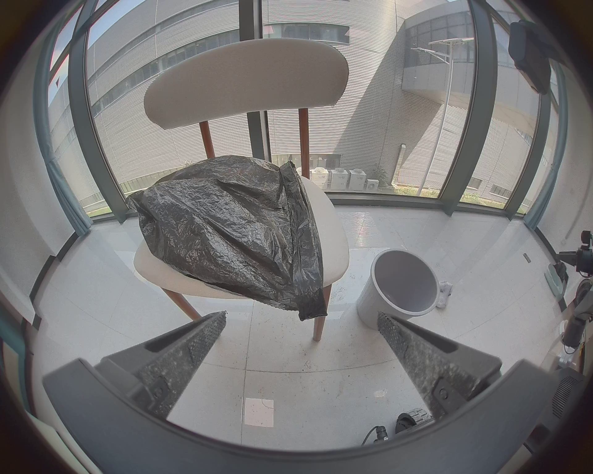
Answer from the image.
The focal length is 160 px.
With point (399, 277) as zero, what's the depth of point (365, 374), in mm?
-118

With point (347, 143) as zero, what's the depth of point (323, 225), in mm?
-616

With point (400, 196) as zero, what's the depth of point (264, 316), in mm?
-540

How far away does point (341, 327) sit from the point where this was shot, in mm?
528

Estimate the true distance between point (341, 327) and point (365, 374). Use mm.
186

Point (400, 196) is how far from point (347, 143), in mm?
603

